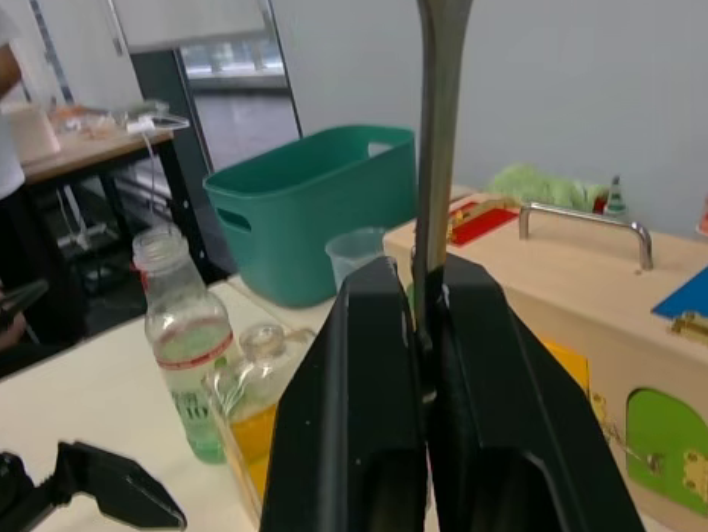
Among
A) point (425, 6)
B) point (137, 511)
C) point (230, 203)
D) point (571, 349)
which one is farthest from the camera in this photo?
point (230, 203)

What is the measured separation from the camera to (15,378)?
0.672 metres

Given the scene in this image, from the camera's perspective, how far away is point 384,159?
68.7cm

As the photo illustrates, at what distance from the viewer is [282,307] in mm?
712

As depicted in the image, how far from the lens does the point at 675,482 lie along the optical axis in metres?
0.346

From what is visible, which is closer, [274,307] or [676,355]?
[676,355]

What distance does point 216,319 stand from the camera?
1.479ft

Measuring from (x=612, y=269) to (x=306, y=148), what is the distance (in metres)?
0.502

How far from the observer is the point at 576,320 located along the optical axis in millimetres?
367

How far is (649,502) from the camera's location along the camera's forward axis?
0.367 metres

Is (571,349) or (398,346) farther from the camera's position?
(571,349)

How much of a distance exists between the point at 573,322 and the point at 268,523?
0.341 m

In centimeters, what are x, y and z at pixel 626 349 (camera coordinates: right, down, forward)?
(15.6, 4.7, 34.4)

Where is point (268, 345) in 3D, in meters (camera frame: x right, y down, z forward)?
(-0.056, 0.051, 0.390)

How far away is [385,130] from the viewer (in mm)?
760

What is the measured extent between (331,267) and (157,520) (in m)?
0.421

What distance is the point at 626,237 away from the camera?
0.427m

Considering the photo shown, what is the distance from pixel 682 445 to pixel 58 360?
0.633 metres

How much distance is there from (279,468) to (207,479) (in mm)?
446

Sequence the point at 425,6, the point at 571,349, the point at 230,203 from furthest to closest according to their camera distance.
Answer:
the point at 230,203, the point at 571,349, the point at 425,6

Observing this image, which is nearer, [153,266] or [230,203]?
[153,266]

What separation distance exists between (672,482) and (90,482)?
0.315 m

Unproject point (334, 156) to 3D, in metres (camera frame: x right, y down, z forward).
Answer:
(-0.028, -0.155, 0.833)
